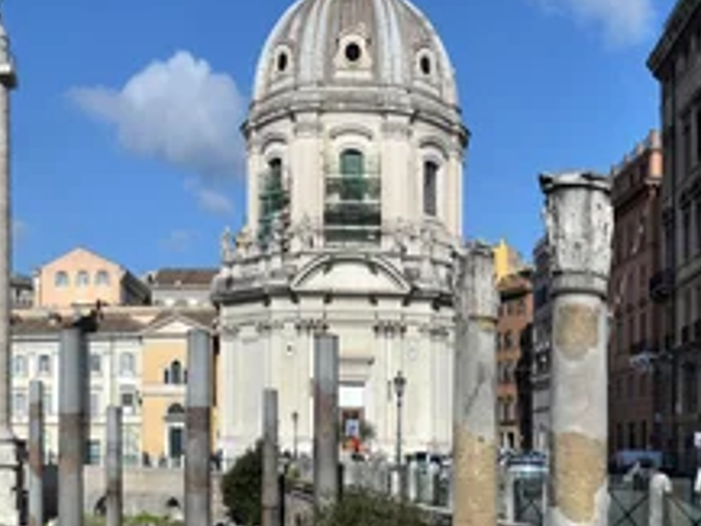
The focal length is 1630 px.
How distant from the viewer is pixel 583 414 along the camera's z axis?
11108 millimetres

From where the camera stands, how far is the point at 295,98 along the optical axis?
214ft

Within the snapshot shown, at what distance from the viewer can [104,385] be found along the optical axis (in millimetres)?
76745

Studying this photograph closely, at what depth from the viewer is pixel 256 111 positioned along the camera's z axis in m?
67.3

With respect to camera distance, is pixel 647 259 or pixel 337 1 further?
pixel 337 1

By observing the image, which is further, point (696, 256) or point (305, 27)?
point (305, 27)

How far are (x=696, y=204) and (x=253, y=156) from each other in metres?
29.8

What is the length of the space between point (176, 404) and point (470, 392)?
6163cm

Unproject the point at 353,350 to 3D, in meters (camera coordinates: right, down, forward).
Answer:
(0.09, 3.32, 62.64)

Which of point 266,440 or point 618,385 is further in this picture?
point 618,385

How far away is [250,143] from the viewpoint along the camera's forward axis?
6799 cm

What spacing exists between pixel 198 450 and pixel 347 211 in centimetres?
3840

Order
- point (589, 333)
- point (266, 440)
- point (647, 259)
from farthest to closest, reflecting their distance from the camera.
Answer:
point (647, 259), point (266, 440), point (589, 333)

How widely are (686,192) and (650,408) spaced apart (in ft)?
32.1

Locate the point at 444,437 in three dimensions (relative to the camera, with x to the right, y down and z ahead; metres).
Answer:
(3.54, 6.73, 64.04)

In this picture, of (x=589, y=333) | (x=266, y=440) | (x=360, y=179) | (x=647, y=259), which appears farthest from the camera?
(x=360, y=179)

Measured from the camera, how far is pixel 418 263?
212 ft

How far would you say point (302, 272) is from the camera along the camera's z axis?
62.3 meters

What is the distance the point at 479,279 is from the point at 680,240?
30349mm

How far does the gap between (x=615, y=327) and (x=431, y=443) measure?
8.39 m

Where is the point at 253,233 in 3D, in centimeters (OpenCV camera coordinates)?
(-397, -119, 6685)

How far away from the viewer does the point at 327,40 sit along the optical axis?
66328 mm

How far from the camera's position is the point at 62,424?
1053 inches
